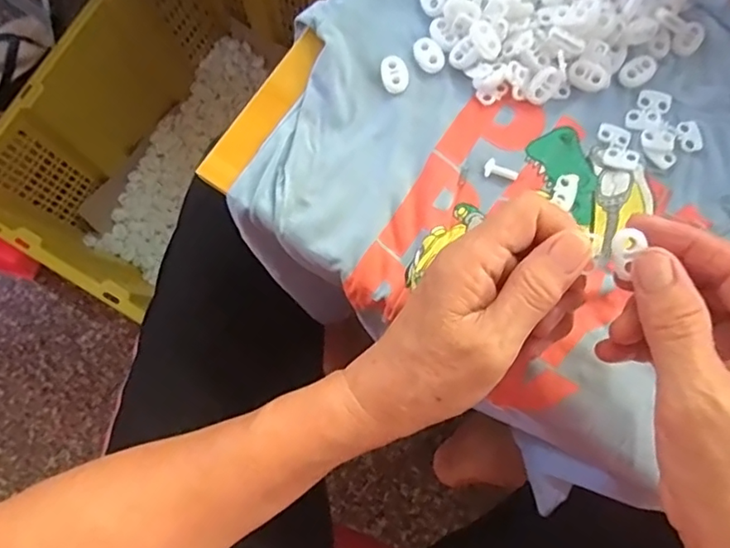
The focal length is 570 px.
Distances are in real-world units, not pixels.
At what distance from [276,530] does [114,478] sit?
0.737ft

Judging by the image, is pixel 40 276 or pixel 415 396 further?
pixel 40 276

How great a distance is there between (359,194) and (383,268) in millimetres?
46

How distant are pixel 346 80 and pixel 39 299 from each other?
72.4cm

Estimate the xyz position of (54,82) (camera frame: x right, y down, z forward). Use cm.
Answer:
(-36.9, -22.8, 67.7)

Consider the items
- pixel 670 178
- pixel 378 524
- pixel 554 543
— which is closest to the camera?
pixel 670 178

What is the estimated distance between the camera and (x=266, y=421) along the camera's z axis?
27.5 centimetres

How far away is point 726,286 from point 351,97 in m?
0.220

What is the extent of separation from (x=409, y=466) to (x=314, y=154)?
0.603 meters

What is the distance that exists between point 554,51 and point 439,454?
1.861 ft

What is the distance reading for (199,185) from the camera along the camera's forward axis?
1.421 ft

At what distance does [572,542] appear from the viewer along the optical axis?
40.6 cm

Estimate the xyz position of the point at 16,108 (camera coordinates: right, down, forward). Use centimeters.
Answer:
(-40.1, -19.1, 65.6)

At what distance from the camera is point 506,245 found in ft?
0.825

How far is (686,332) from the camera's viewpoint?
0.720 ft

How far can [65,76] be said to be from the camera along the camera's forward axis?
2.256ft

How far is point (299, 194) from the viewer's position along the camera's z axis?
33.2cm

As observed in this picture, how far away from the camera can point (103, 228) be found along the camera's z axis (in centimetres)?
85.0

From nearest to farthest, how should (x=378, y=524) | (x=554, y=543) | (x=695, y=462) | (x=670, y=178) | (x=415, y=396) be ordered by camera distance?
(x=695, y=462) → (x=415, y=396) → (x=670, y=178) → (x=554, y=543) → (x=378, y=524)

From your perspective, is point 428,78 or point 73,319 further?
point 73,319

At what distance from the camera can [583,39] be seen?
0.331 m

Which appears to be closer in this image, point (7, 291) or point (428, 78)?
point (428, 78)

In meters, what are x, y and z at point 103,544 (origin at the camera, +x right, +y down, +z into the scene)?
(-0.119, 0.123, 0.260)
